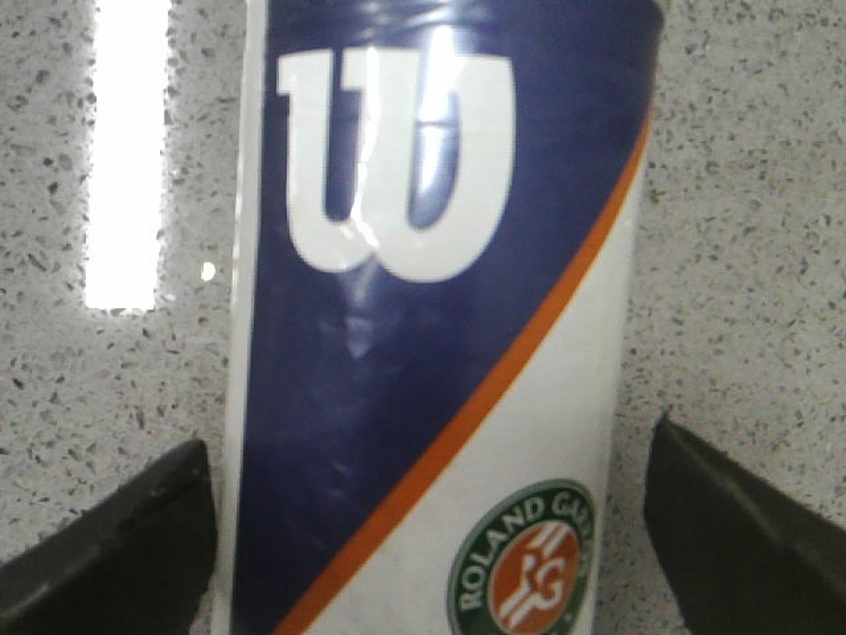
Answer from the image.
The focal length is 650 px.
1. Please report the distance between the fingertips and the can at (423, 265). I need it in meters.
0.051
